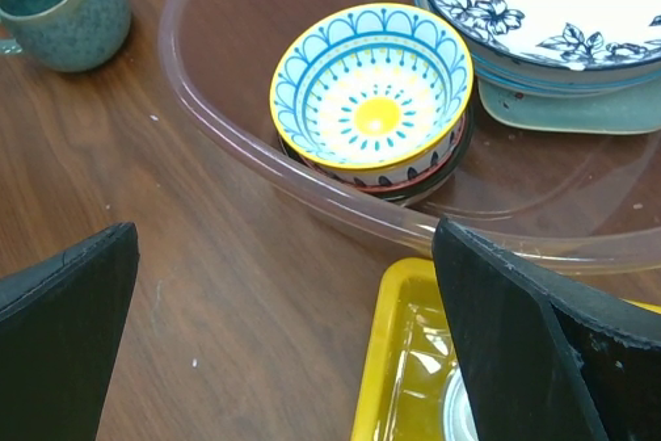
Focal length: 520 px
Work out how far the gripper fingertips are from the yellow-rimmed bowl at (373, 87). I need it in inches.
9.2 inches

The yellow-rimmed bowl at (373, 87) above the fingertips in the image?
yes

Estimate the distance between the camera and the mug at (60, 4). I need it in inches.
16.5 inches

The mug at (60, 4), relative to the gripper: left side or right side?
left

